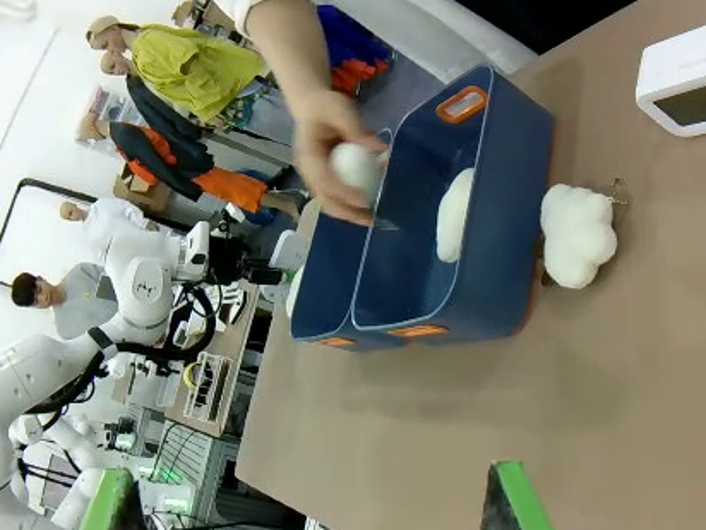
(1) Find the depth of the spot at pixel 5,91.
Solution: That's 445.7 cm.
(2) What's the distance between the spot at pixel 595,107 and the spot at pixel 514,434?
Solution: About 33.1 cm apart.
(3) Tell me which of the spot at pixel 53,119 and the spot at pixel 388,196 is more distant from the lens.
Solution: Farther: the spot at pixel 53,119
(4) Work out how far the spot at pixel 528,204 is from the camera's viewpoint.
Solution: Its depth is about 58.5 cm.
